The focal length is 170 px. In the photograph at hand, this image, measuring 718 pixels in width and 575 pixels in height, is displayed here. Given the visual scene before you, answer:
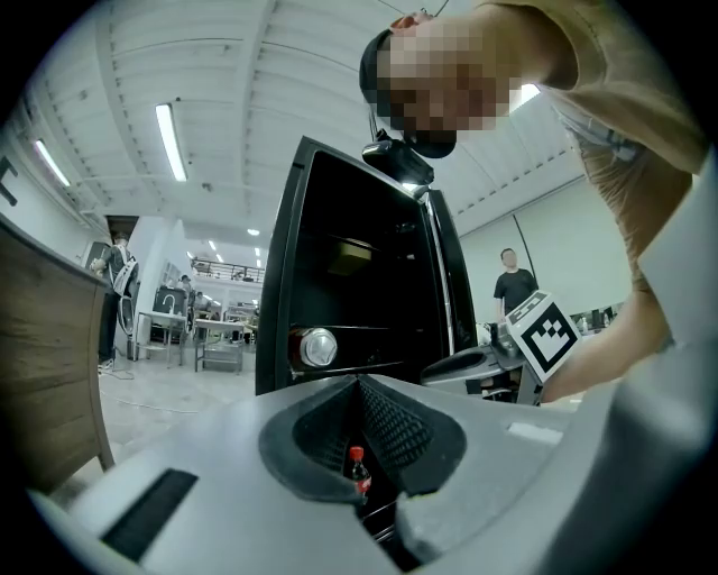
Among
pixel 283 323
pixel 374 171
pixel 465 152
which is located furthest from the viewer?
pixel 465 152

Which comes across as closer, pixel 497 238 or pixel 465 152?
pixel 465 152

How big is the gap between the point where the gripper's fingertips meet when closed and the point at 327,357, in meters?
0.143

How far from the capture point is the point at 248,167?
1.800 metres

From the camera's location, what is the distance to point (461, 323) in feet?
1.029

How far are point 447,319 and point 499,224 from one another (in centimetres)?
335.3

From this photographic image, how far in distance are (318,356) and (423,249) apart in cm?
33.7

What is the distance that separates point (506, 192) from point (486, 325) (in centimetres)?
224.4

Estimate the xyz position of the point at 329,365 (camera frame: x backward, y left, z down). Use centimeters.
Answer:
(-24.5, 4.7, 11.6)

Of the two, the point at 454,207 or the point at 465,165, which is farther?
the point at 454,207

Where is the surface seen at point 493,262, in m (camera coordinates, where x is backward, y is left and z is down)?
(-2.541, -2.358, -0.491)

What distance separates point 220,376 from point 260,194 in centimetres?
278.0

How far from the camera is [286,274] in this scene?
0.201 meters

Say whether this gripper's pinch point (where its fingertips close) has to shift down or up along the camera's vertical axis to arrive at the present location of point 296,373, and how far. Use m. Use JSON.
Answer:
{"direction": "down", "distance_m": 0.059}

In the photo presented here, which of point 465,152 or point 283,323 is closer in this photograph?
point 283,323

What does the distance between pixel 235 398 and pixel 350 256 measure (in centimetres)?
183.9

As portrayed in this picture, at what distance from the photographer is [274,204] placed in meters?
2.591

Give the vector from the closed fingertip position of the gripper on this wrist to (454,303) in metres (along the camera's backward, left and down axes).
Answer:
(-0.218, -0.191, -0.024)

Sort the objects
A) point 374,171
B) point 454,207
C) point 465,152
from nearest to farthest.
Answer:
point 374,171 → point 465,152 → point 454,207

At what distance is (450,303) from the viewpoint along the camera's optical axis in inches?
13.24

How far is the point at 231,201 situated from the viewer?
2296 mm

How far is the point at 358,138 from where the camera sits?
159.8cm

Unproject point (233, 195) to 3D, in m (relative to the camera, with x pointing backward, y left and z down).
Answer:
(-2.203, 2.064, -1.544)

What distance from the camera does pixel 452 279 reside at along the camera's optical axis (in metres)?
0.341

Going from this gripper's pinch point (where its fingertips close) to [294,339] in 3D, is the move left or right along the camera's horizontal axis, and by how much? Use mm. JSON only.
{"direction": "left", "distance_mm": 104}

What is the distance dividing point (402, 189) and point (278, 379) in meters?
0.465

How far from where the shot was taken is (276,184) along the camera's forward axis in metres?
2.182
